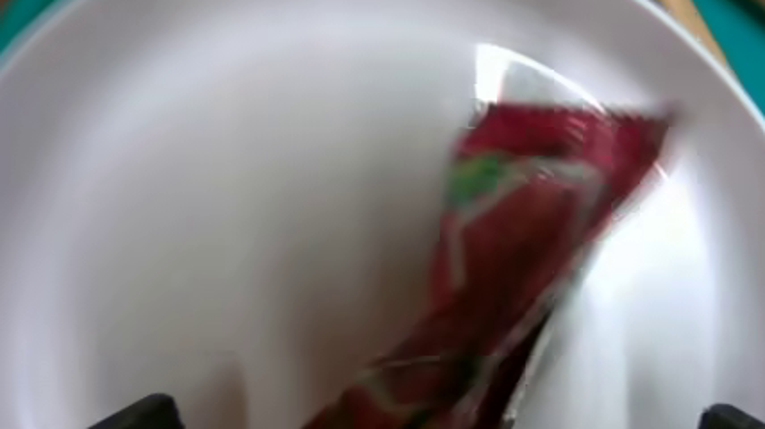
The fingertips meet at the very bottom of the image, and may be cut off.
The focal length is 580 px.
Right now, the plate seen at <192, 202> is 0.078 metres from the gripper tips.
The along-axis distance from the fingertips to the red-and-silver wrapper seen at <521, 276> works out to 0.024 metres.
Relative to where the jaws point in the wrist view, the red-and-silver wrapper seen at <521, 276> is 0.015 metres up.
The lateral move that lines the hand up with the red-and-silver wrapper seen at <521, 276> is 0.016 metres to the right.
